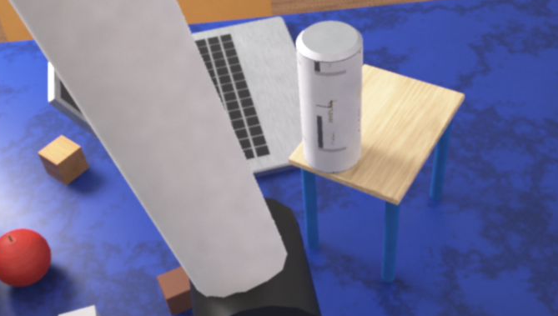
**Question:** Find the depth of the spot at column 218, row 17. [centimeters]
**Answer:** 197.5

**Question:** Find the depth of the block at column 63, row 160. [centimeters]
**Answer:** 82.3

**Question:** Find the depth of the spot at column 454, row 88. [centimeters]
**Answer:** 91.7

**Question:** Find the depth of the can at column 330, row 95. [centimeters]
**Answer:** 55.8

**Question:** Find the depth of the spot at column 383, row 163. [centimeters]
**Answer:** 63.3

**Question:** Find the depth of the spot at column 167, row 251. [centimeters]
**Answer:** 76.1

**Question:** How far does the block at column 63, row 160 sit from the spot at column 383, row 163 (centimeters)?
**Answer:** 40.0

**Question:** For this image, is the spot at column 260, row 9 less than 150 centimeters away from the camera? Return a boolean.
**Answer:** false

